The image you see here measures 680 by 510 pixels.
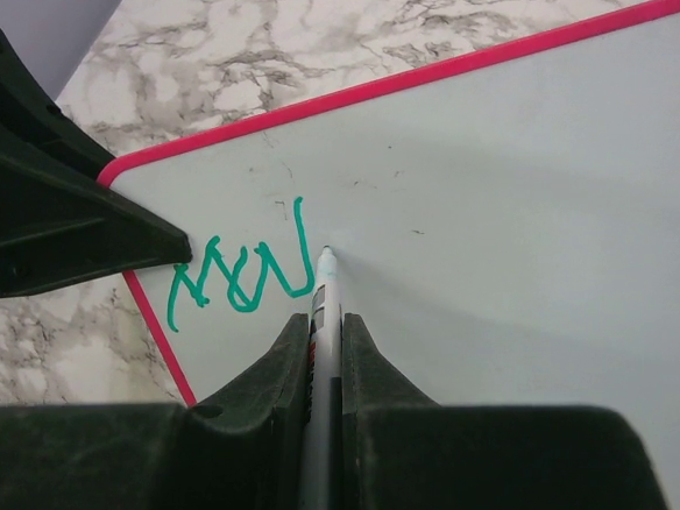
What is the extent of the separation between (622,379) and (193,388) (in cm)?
20.2

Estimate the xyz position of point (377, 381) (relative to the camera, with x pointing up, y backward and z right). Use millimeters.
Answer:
(-25, -90, 8)

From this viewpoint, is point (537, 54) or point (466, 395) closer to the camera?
point (537, 54)

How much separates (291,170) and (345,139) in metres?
0.025

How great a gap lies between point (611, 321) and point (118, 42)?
0.636 meters

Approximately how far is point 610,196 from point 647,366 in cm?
8.0

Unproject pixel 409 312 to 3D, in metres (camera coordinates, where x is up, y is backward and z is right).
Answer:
(-0.025, -0.200, 0.030)

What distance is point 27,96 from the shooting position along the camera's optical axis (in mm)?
194

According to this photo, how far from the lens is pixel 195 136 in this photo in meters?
0.186

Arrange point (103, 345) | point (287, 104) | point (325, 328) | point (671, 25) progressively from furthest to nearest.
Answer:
point (287, 104), point (103, 345), point (671, 25), point (325, 328)

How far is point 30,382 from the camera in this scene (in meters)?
0.434

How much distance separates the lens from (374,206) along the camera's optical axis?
187 millimetres

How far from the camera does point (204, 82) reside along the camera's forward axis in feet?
1.677

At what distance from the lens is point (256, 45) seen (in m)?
0.506

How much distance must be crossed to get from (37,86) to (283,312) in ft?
0.479

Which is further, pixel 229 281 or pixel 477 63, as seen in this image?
pixel 229 281

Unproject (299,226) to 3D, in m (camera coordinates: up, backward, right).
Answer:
(0.012, -0.194, -0.017)

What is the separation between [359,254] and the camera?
0.637 ft

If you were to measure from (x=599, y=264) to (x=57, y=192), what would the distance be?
0.718 feet

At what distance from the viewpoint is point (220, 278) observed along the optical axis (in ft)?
0.677

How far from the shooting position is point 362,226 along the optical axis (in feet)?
0.624

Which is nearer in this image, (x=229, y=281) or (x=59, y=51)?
(x=229, y=281)

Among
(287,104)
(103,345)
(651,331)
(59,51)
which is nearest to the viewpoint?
(651,331)
